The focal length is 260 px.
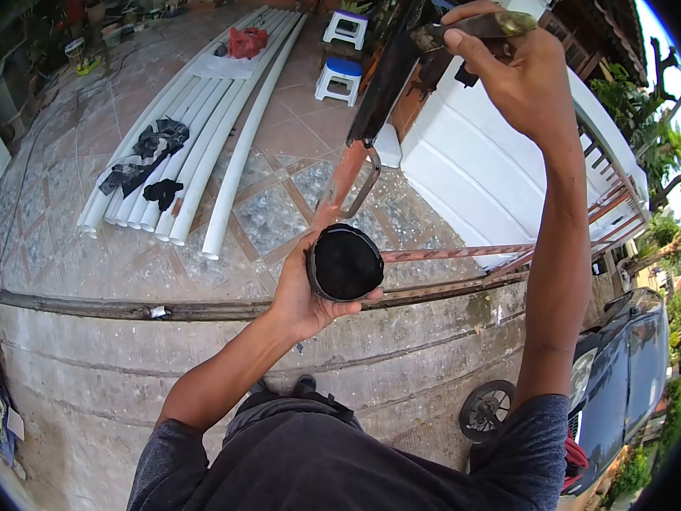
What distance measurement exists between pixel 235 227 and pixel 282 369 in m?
0.80

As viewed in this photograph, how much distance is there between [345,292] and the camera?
27.7 cm

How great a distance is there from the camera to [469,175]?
1.37m

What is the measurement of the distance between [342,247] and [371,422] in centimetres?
142.3

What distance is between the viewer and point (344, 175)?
407mm

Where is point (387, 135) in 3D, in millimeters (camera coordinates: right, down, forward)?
(332, -820, 1653)

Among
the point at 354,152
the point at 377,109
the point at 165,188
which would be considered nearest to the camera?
the point at 377,109

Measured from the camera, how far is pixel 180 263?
3.998ft

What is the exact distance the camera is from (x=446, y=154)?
4.443 ft

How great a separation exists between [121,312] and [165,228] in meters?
0.65

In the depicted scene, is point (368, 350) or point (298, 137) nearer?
point (368, 350)

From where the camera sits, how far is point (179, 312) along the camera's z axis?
1255 millimetres

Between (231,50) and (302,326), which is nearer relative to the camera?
(302,326)

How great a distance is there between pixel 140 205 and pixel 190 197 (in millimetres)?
293

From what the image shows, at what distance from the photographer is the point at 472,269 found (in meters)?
1.77

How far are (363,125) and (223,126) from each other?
55.91 inches

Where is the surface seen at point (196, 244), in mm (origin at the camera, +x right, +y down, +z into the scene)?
(-779, -56, 1265)

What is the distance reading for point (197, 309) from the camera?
50.78 inches

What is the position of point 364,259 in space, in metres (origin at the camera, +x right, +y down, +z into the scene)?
(0.028, 0.005, 0.299)

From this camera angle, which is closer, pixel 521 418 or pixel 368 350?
pixel 521 418

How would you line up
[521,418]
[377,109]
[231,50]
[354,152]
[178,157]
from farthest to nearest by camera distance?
[231,50] → [178,157] → [354,152] → [377,109] → [521,418]

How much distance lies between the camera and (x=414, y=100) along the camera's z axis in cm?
146.9

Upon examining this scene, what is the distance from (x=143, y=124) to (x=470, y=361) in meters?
2.63
